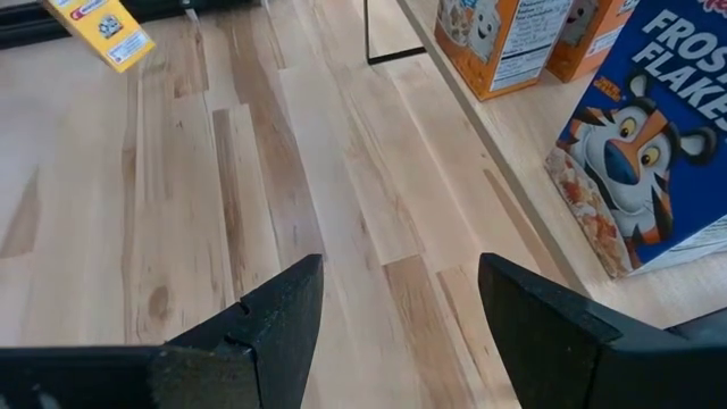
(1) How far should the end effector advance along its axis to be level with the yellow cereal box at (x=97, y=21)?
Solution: 25.0 centimeters
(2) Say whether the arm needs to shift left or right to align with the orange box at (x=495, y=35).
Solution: Right
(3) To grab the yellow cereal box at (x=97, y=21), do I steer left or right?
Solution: Left
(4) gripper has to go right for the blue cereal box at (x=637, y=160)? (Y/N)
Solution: Y
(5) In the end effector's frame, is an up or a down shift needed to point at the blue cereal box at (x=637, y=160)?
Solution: Up
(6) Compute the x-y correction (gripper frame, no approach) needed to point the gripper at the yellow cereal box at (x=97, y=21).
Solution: 24.4 centimeters to the left, then 9.3 centimeters up
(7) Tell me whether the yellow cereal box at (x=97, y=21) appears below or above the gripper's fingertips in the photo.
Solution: Above
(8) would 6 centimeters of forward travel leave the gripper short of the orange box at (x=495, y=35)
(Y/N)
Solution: Y
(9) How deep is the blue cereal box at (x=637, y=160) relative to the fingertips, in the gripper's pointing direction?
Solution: 4.4 centimeters
